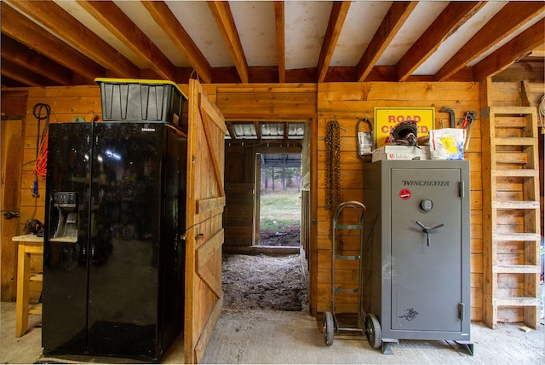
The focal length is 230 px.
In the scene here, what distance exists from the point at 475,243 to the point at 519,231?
0.47 meters

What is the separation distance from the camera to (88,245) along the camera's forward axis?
183 cm

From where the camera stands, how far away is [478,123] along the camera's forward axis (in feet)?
8.23

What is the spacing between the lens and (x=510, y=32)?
5.62ft

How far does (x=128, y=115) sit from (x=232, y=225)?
4087 mm

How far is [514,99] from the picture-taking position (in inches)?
98.8

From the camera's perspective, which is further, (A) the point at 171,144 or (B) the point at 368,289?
(B) the point at 368,289

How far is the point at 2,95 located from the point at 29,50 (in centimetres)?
100

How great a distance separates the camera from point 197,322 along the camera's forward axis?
1.75 metres

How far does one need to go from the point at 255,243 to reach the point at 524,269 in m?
4.50

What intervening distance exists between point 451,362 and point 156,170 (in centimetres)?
288

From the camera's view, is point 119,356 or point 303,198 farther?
point 303,198

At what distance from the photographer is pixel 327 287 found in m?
2.53

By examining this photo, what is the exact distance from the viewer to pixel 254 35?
206 centimetres

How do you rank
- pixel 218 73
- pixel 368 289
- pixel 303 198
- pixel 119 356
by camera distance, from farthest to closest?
pixel 303 198
pixel 218 73
pixel 368 289
pixel 119 356

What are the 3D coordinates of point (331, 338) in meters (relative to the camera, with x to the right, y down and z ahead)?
(0.52, 1.37, 2.03)

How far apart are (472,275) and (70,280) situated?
380 centimetres

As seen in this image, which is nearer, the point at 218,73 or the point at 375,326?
the point at 375,326

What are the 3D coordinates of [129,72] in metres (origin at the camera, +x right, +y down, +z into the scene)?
(-1.56, -1.21, 2.52)

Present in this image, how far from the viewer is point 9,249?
276 cm

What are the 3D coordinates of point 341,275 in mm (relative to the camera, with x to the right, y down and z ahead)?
(751, 1022, 2523)

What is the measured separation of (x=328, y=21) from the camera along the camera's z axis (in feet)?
6.07

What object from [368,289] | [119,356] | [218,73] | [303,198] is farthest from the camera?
[303,198]
